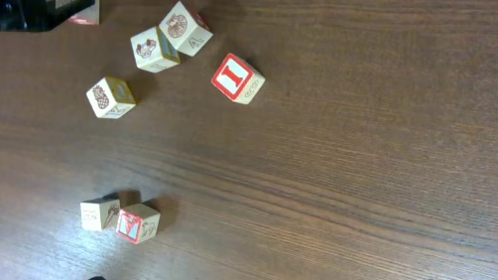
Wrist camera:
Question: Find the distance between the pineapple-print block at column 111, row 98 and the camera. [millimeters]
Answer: About 323 millimeters.

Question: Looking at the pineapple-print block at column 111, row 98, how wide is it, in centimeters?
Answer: About 4.1 centimeters.

